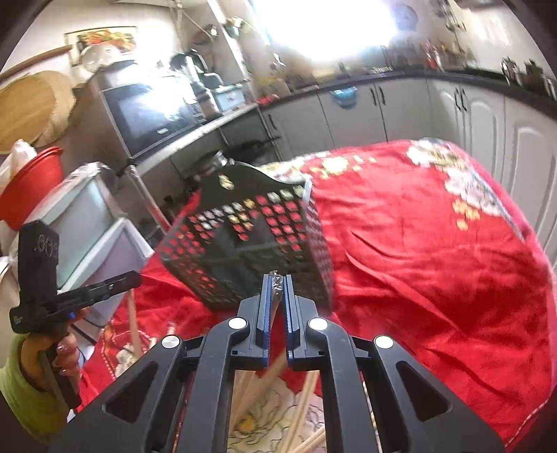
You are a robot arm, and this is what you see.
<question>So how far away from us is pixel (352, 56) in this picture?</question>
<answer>Maybe 133.4 cm.</answer>
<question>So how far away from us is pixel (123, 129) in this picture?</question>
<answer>Maybe 45.8 cm.</answer>
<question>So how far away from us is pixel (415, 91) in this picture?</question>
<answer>Maybe 100.2 cm.</answer>
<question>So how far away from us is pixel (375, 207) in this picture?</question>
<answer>Maybe 30.9 cm.</answer>
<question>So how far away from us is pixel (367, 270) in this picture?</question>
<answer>Maybe 22.2 cm.</answer>
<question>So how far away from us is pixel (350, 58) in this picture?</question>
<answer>Maybe 135.2 cm.</answer>
